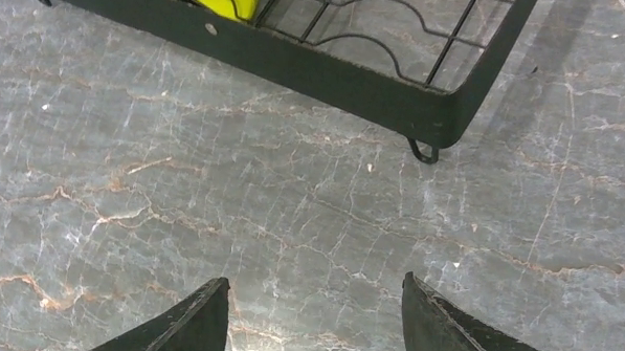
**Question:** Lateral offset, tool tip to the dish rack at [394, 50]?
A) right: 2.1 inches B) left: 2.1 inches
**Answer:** A

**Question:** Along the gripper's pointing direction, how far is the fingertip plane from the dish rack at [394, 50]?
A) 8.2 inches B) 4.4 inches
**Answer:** A

